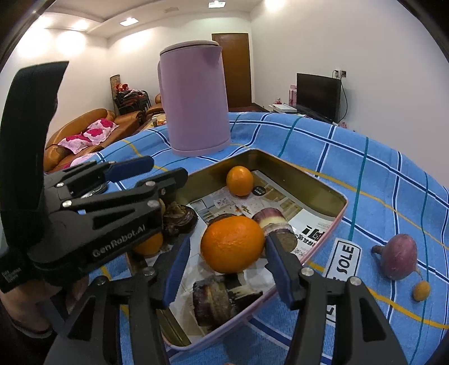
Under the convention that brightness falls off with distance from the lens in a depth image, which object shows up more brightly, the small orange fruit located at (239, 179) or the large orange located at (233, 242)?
The large orange
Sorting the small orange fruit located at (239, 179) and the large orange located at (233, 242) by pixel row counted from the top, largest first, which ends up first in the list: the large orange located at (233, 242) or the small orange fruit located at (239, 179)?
The large orange
